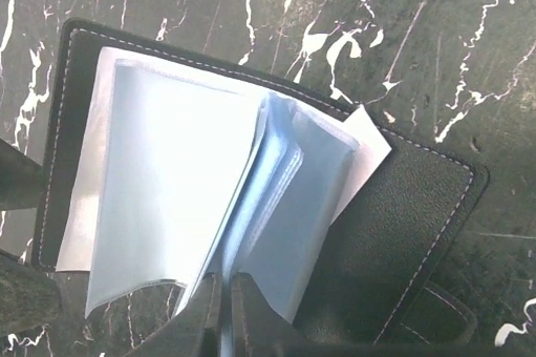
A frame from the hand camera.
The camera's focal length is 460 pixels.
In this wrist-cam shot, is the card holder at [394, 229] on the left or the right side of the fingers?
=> Right.
